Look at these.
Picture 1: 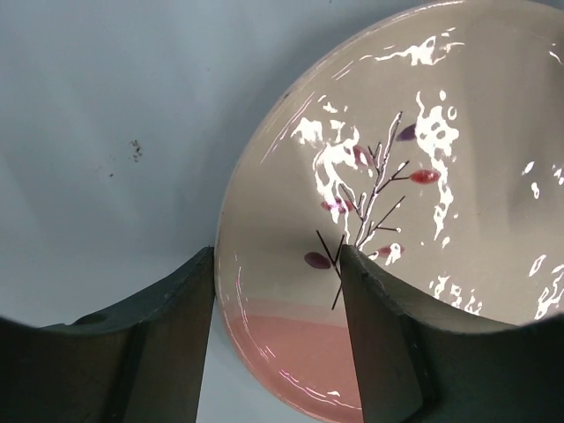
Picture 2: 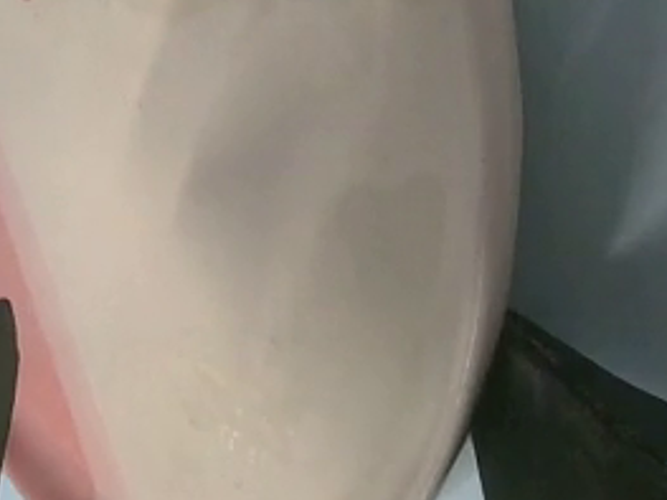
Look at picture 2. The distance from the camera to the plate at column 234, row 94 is 16.0 cm.
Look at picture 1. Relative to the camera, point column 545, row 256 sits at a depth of 16.8 cm.
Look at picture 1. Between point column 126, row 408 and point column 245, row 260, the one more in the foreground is point column 126, row 408.
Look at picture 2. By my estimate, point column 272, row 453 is 17.9 cm from the camera.
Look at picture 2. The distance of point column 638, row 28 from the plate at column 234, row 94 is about 6.4 cm.
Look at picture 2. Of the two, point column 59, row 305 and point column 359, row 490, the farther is point column 59, row 305.
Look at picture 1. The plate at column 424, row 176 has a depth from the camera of 14.8 cm.
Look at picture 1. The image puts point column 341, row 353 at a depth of 17.1 cm.
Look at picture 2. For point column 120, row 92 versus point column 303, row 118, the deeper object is point column 120, row 92.
